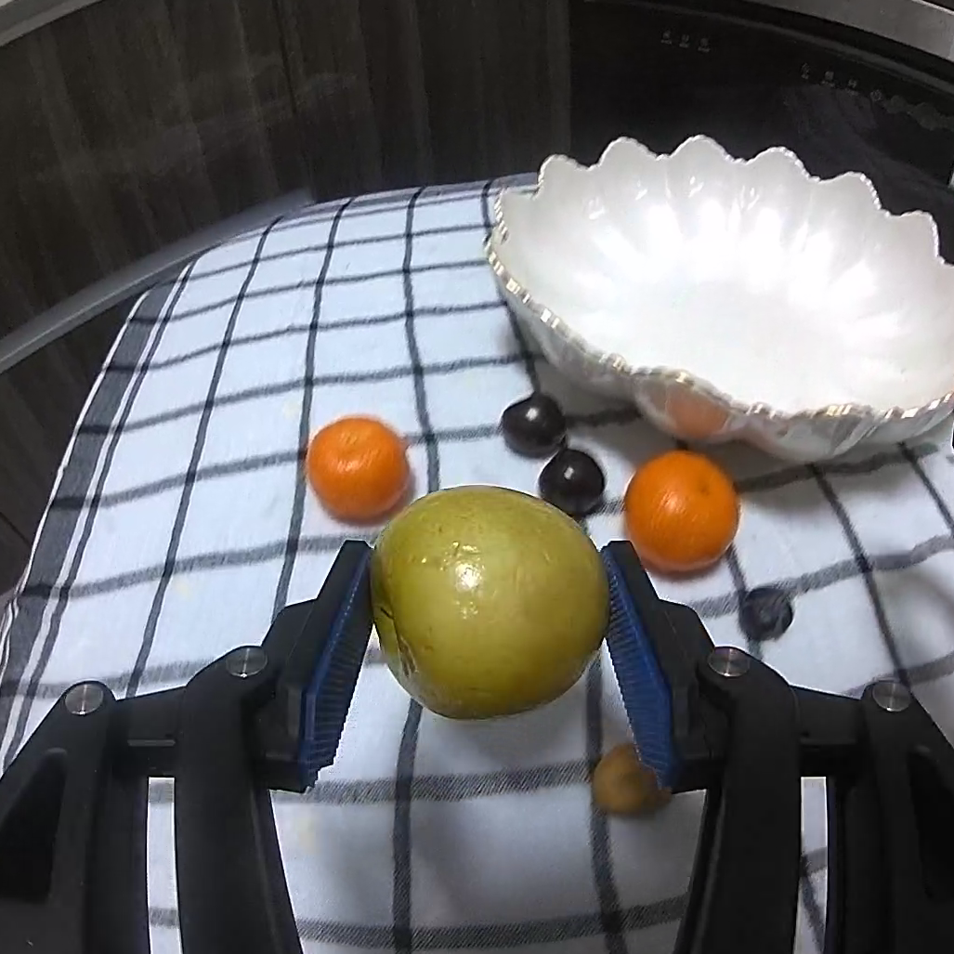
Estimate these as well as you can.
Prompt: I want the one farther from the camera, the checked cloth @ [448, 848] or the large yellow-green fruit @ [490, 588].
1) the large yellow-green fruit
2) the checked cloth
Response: 2)

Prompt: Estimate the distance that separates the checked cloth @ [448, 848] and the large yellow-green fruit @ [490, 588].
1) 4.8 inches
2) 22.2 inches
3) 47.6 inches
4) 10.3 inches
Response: 1)

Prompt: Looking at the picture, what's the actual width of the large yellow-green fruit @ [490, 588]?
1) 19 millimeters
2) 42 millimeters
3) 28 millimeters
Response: 2)

